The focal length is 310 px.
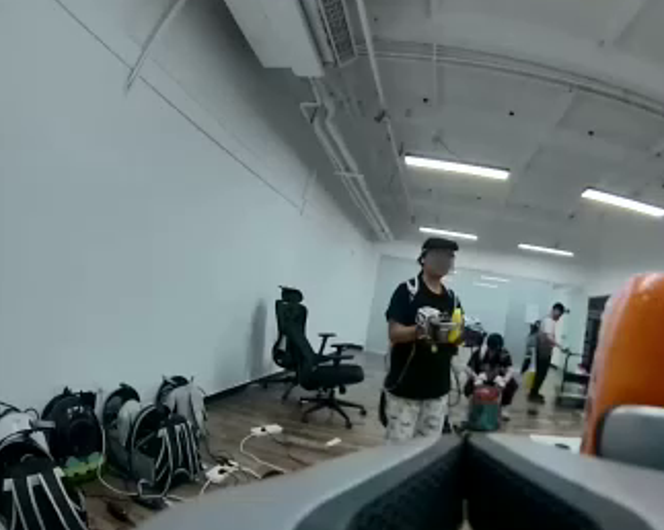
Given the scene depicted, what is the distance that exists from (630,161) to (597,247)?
7.559ft

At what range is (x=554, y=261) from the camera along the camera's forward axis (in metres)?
4.449

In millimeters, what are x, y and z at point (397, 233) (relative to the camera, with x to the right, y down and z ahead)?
(1150, -584, 5541)

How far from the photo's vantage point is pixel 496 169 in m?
2.755

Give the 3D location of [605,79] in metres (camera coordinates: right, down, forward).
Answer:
(2.067, -1.639, 1.667)

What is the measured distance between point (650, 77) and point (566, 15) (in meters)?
0.935

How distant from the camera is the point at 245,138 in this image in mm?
2599

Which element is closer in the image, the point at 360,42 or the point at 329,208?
the point at 360,42

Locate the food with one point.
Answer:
(646, 356)

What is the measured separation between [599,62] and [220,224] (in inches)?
128.45

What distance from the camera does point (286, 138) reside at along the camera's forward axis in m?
3.095

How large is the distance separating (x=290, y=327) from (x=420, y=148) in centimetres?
282.6

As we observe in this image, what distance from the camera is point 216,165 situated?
94.74 inches

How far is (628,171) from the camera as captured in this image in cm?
262.0

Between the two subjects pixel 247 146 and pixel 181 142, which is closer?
pixel 181 142

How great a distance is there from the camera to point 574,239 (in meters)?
4.338

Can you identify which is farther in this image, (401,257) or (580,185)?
(401,257)

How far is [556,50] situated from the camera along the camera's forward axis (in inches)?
66.79
